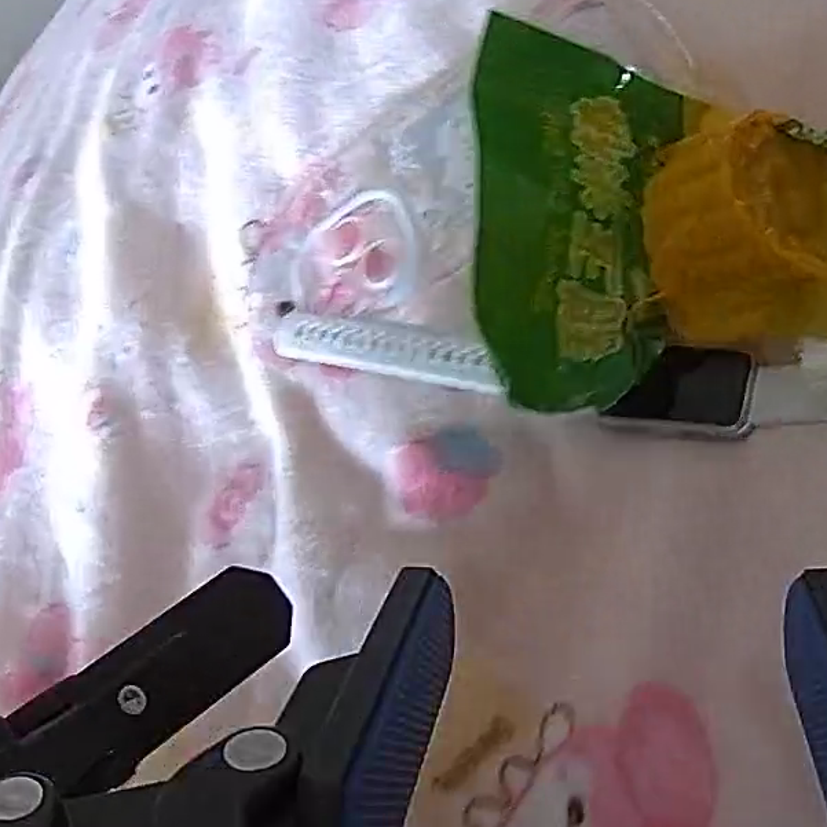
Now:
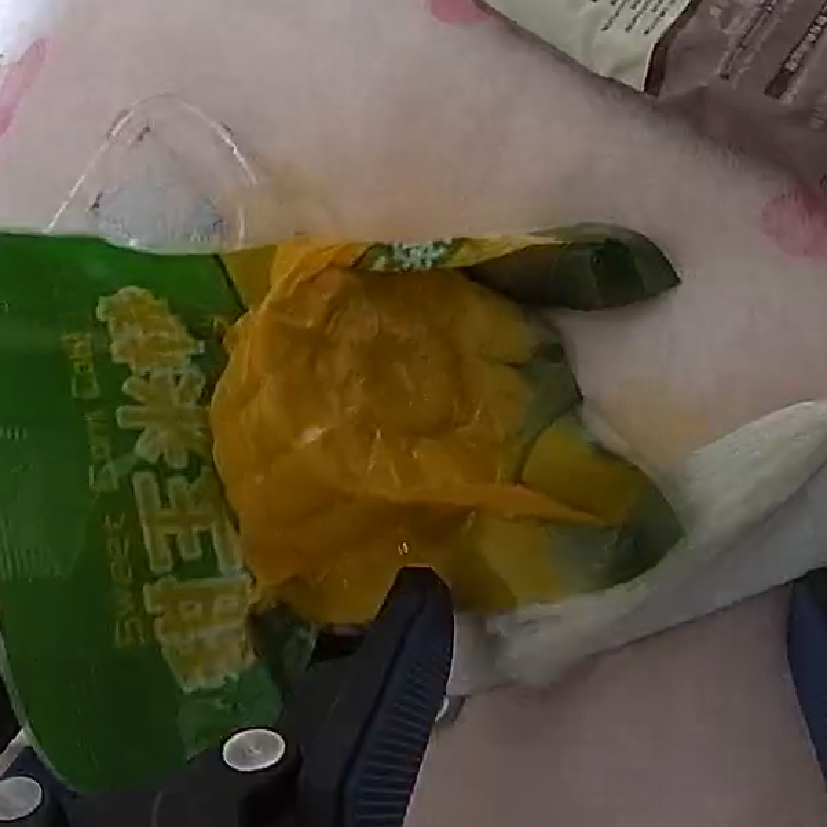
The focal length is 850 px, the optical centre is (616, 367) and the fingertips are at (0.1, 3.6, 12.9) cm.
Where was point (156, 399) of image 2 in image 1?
[595, 174]
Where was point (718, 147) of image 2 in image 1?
out of view
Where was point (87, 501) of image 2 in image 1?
[544, 213]
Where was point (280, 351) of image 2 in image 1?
[734, 153]
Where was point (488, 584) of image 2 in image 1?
[804, 322]
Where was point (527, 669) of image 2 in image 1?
[817, 387]
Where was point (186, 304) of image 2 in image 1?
[641, 120]
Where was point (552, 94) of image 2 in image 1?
out of view
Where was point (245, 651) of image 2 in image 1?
[612, 344]
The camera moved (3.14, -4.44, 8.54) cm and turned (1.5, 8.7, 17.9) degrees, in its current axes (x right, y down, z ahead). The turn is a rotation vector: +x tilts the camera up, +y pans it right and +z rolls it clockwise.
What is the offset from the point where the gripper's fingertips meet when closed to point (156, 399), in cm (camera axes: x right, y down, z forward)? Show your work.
In image 1: (595, 174)
Lens distortion: too large to triangulate
Depth by eye ≈ 13.5 cm
Right of the camera ≈ -8.2 cm
Down from the camera ≈ 0.6 cm
Offset = (right, down, depth) - fingertips = (-8.2, 0.6, 13.5) - (0.1, 3.6, 12.9) = (-8.3, -3.0, 0.6) cm
Between the fingers? no
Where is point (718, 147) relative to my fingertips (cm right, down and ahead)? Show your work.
In image 1: out of view, so can't triangulate
Depth by eye ≈ 12.8 cm
Right of the camera = (x - centre x) · depth / focal length = (718 - 616) · 12.8 / 850 = 1.5 cm
Down from the camera = (y - centre y) · depth / focal length = (147 - 367) · 12.8 / 850 = -3.3 cm
Offset = (right, down, depth) - fingertips = (1.5, -3.3, 12.8) - (0.1, 3.6, 12.9) = (1.4, -6.9, -0.1) cm
Between the fingers? no
